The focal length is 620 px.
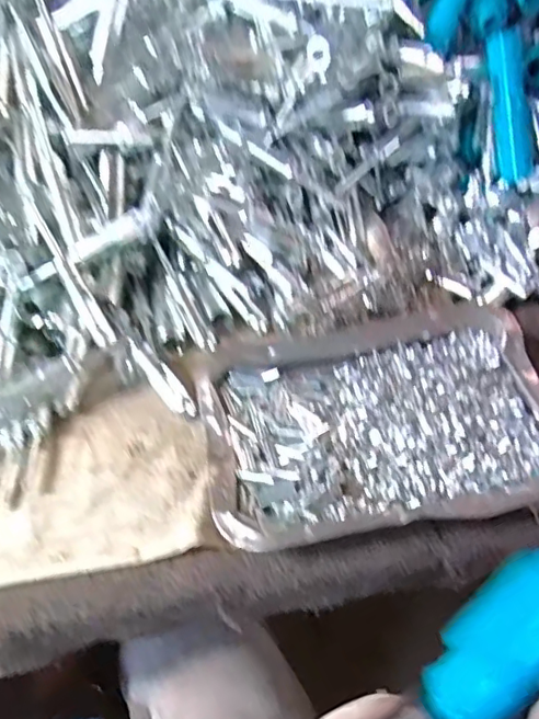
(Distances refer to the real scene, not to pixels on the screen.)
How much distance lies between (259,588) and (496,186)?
46.9 centimetres

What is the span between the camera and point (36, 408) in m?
0.506

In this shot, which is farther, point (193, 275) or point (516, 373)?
point (193, 275)

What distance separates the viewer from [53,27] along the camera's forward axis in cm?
64.9

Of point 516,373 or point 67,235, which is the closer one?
point 516,373

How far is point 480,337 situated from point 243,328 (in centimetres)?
20.3

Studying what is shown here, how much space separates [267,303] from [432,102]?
25.7 cm

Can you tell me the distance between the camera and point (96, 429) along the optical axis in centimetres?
50.1

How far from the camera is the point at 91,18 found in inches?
25.56

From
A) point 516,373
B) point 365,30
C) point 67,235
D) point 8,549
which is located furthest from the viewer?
point 365,30

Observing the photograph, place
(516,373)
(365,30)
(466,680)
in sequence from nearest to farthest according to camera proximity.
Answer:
(466,680)
(516,373)
(365,30)

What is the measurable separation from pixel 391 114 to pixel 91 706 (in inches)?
29.08

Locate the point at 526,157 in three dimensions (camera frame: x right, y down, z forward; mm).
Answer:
(250, -185, 641)

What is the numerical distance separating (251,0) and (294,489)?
466mm

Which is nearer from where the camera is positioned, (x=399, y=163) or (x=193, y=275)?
(x=193, y=275)

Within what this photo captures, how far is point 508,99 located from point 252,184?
252 mm

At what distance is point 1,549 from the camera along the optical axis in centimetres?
42.0

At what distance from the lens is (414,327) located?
1.713ft

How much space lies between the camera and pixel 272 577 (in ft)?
1.283

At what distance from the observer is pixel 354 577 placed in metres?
0.391

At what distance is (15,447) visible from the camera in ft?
1.580

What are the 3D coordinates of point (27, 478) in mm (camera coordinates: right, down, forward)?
(-181, 94, 464)

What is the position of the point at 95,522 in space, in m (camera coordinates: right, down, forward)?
(-0.124, 0.120, 0.432)
